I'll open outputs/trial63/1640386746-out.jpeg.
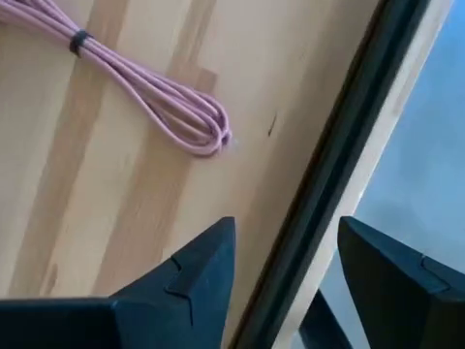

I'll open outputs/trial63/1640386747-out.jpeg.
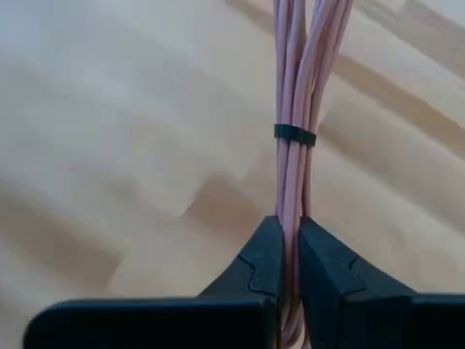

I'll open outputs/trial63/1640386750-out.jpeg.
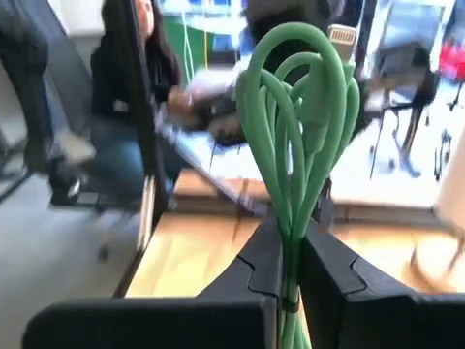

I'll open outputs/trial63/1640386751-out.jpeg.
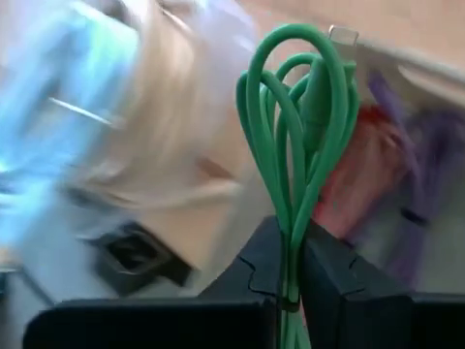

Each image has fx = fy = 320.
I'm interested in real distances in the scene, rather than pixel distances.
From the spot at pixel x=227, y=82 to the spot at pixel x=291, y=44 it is 62 millimetres.
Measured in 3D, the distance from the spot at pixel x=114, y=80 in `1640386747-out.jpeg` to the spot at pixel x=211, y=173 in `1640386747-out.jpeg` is 87 millimetres.
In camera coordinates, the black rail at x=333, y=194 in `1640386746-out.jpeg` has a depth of 188 millimetres.
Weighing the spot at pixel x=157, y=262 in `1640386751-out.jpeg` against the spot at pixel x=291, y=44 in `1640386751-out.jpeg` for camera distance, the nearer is the spot at pixel x=291, y=44 in `1640386751-out.jpeg`.
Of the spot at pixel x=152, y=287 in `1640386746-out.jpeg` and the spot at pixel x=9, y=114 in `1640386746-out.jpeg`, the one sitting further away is the spot at pixel x=9, y=114 in `1640386746-out.jpeg`.
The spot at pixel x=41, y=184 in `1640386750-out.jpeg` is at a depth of 2384 millimetres.
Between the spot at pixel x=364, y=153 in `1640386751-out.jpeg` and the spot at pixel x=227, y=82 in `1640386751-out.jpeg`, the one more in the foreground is the spot at pixel x=364, y=153 in `1640386751-out.jpeg`.
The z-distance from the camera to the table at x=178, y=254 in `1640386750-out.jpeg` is 694 millimetres.
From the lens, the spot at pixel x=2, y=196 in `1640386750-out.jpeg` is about 2284 millimetres away.
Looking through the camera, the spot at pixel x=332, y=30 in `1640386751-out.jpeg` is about 216 millimetres away.
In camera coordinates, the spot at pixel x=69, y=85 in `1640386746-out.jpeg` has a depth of 173 millimetres.
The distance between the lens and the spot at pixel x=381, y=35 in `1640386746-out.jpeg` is 170 millimetres.
